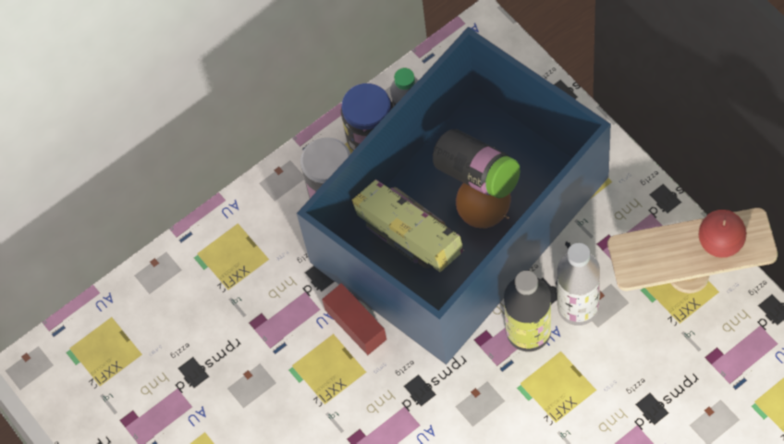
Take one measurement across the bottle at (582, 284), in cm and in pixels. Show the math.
Real size ≈ 5.7 cm
Edges: (557, 284), (599, 284)
Size in pixels = 599 - 557 = 42 px
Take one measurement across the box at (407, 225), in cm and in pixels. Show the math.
Real size ≈ 5.5 cm
Edges: (397, 241), (419, 209)
Size in pixels = √((419 - 397)² + (241 - 209)²) = 39 px
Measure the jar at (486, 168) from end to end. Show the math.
Real size ≈ 12.9 cm
Edges: (436, 143), (515, 183)
Size in pixels = √((515 - 436)² + (183 - 143)²) = 89 px
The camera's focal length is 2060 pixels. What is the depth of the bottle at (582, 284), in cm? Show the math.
Depth = focal length · real size / size in pixels = 2060 · 5.7 / 42 = 279.6 cm
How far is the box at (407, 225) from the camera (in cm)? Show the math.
Depth = focal length · real size / size in pixels = 2060 · 5.5 / 39 = 290.5 cm
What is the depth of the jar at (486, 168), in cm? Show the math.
Depth = focal length · real size / size in pixels = 2060 · 12.9 / 89 = 298.6 cm
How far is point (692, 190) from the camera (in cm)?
369.7
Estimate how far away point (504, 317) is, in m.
2.969
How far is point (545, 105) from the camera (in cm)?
298.5
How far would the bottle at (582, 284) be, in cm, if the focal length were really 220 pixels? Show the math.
Depth = focal length · real size / size in pixels = 220 · 5.7 / 42 = 29.9 cm
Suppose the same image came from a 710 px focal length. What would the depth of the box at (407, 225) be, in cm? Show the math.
Depth = focal length · real size / size in pixels = 710 · 5.5 / 39 = 100.1 cm
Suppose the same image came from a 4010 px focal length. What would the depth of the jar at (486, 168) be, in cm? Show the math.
Depth = focal length · real size / size in pixels = 4010 · 12.9 / 89 = 581.2 cm
